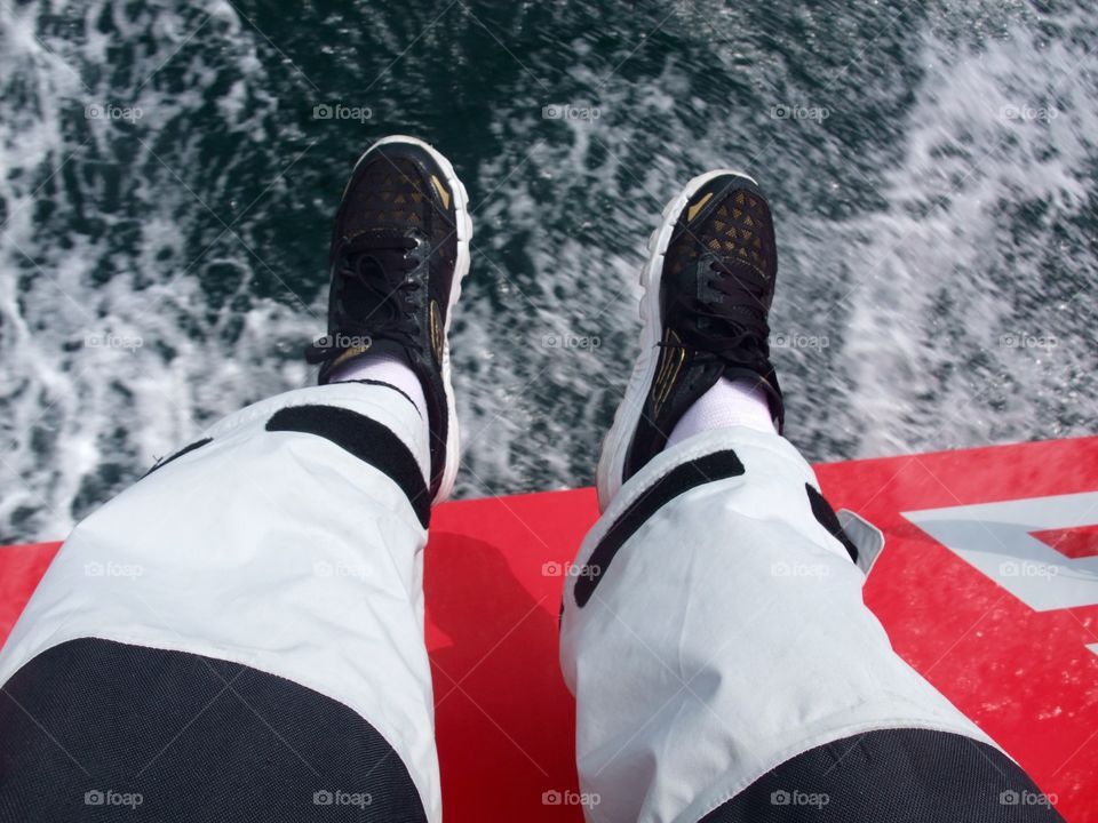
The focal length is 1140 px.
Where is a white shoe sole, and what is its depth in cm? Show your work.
Pixel: (454, 293)
Endpoints: (430, 145), (451, 492)
Span in the image = √((451 − 430)² + (492 − 145)²) = 348 px
True span ≈ 25.6 cm
Depth = focal length × true span ÷ span in the image = 1140 × 25.6 ÷ 348 = 83.9 cm
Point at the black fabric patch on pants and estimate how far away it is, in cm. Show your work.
Pixel: (649, 509)
Endpoints: (575, 582), (730, 449)
Span in the image = √((730 − 575)² + (582 − 449)²) = 204 px
True span ≈ 10.5 cm
Depth = focal length × true span ÷ span in the image = 1140 × 10.5 ÷ 204 = 58.7 cm
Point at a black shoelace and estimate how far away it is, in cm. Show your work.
Pixel: (374, 294)
Endpoints: (321, 361), (404, 234)
Span in the image = √((404 − 321)² + (361 − 234)²) = 152 px
True span ≈ 10.5 cm
Depth = focal length × true span ÷ span in the image = 1140 × 10.5 ÷ 152 = 78.8 cm
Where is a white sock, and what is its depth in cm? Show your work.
Pixel: (725, 410)
Endpoints: (675, 424), (765, 399)
Span in the image = √((765 − 675)² + (424 − 399)²) = 93 px
True span ≈ 6.0 cm
Depth = focal length × true span ÷ span in the image = 1140 × 6.0 ÷ 93 = 73.5 cm
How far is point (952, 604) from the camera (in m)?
0.731
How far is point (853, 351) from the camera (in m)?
0.886
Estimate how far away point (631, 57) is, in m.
0.970
